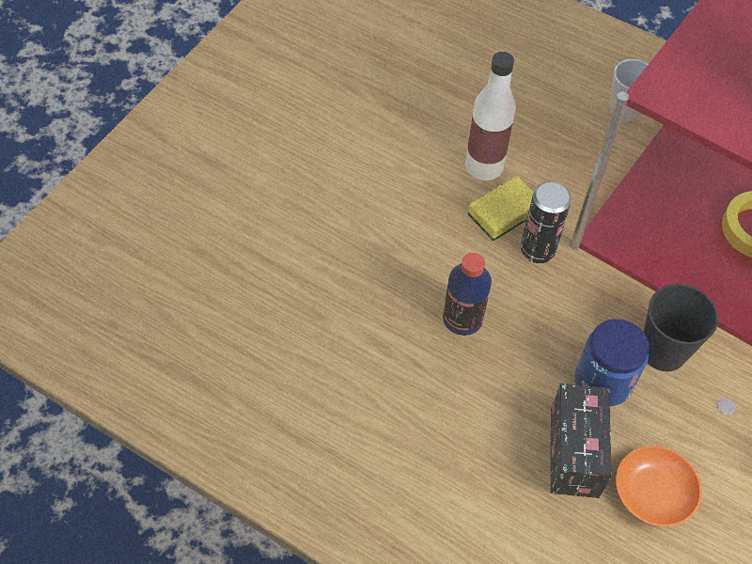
the bottle at column 467, row 295 aperture needed	0.05m.
the can range from camera	1.49m.
true width of the can	0.05m.
the jar width (real)	0.08m.
the cup at column 679, row 322 grasp width	0.10m.
